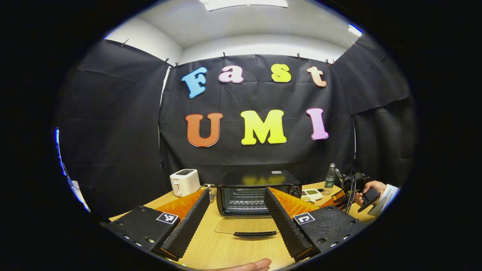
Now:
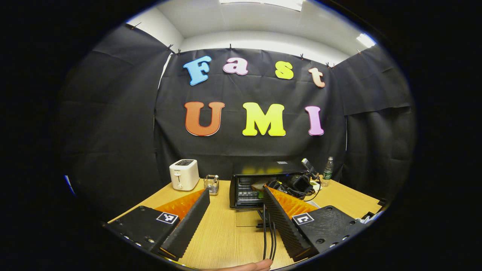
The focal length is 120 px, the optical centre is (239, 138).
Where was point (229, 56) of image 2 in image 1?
[224, 65]
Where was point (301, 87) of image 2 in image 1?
[300, 88]
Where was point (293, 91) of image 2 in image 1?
[292, 94]
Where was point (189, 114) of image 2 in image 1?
[190, 126]
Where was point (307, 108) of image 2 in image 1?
[309, 110]
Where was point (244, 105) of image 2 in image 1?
[242, 114]
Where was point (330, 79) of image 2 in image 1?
[331, 76]
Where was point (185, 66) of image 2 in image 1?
[183, 79]
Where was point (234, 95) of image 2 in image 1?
[232, 105]
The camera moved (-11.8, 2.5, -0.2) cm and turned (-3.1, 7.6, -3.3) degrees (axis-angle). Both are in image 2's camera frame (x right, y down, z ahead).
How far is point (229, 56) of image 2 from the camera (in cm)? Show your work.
Same point in image 1: (224, 65)
Lens distortion: too large to triangulate
Depth by eye ≈ 82.9 cm
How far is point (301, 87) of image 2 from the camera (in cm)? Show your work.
Same point in image 1: (300, 88)
Lens distortion: too large to triangulate
Depth by eye ≈ 85.2 cm
